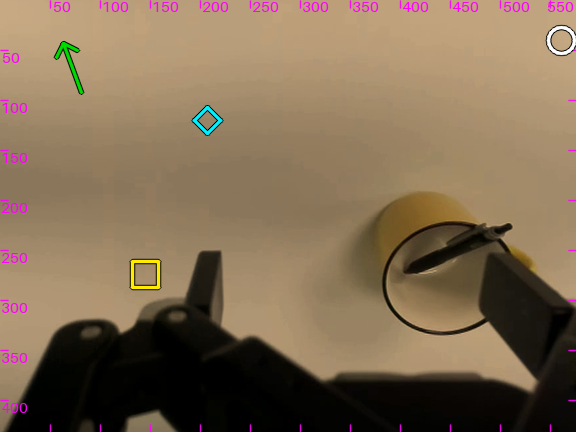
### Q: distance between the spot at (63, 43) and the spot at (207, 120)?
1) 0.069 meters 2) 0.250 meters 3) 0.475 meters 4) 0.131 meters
4

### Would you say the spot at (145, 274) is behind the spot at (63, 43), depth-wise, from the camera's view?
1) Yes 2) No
1

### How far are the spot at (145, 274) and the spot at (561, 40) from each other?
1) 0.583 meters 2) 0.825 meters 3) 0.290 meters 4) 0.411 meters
4

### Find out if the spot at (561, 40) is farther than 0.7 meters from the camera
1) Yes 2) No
2

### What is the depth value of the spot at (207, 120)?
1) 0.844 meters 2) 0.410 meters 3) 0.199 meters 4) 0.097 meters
2

